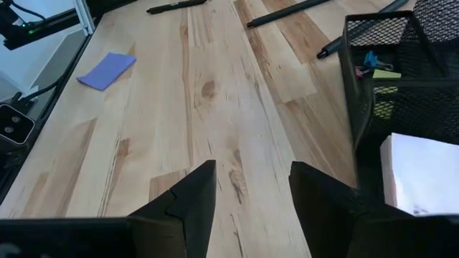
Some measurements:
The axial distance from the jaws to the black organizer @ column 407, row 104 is 4.2 cm.
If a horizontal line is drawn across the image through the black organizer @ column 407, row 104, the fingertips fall below it.
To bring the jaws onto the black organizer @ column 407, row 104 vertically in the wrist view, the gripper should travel 2.0 cm up.
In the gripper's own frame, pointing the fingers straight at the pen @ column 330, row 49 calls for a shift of 9.5 cm to the right and 4.9 cm up.
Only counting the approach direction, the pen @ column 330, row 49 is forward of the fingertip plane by 17.3 cm.
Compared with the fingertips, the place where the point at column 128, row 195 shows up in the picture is lower.
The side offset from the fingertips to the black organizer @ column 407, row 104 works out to 9.4 cm to the right.
